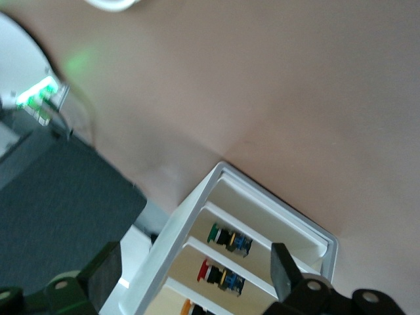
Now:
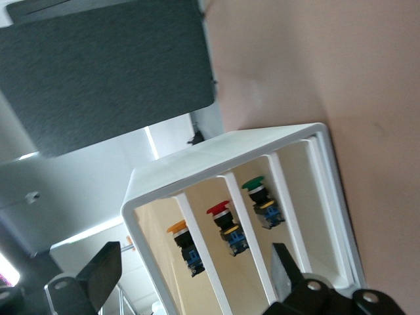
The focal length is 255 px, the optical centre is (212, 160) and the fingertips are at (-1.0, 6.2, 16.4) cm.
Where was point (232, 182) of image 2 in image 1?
[196, 242]
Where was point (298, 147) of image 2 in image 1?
[220, 186]
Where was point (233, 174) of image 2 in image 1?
[192, 237]
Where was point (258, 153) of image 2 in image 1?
[198, 210]
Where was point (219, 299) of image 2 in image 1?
out of view
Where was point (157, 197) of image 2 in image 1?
[151, 298]
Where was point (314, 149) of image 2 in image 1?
[229, 180]
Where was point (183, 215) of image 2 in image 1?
[183, 295]
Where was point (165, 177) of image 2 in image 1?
[146, 280]
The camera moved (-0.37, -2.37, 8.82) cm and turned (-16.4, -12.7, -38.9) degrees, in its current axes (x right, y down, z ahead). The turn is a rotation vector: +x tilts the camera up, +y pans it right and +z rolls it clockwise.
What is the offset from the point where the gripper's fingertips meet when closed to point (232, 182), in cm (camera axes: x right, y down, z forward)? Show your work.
Match in image 1: (196, 242)
Lens distortion: small
Without the rotation = (196, 242) rotated by (16.4, 12.7, 38.9) degrees = (226, 163)
Shift in y = 163 − 182 = -19 px
Pixels from centre = 163 − 160 = 3 px
Depth = (focal length × move down − pixels from centre × move ahead) / shift = (255 × (-2.37) − 3 × 8.82) / (-19) = (-604.35 − 26.46) / (-19) = -630.81 / (-19) = 33.2 cm
Right of the camera = (x − centre x) × depth / focal length = (232 − 212) × 33.2 / 255 = 2.6 cm
Down from the camera = (y − centre y) × depth / focal length = (182 − 160) × 33.2 / 255 = 2.9 cm
From the fingertips = (right, down, depth) − fingertips = (2.6, 2.9, 33.2) − (-1.0, 6.2, 16.4) = (3.6, -3.3, 16.8) cm
Between the fingers? no
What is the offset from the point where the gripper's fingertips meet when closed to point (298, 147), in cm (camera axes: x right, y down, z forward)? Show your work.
Match in image 1: (220, 186)
Lens distortion: small, but the shift is too small to rely on once the turn is undone
Estimated depth ≈ 37.9 cm
Right of the camera ≈ 13.0 cm
Down from the camera ≈ -1.8 cm
From the fingertips = (right, down, depth) − fingertips = (13.0, -1.8, 37.9) − (-1.0, 6.2, 16.4) = (14.0, -8.0, 21.5) cm
Between the fingers? no
